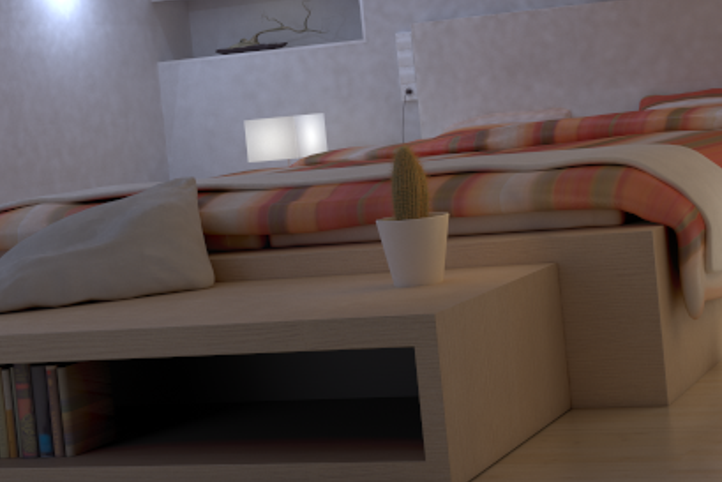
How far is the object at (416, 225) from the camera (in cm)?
307.7
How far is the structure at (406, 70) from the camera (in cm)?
658.8
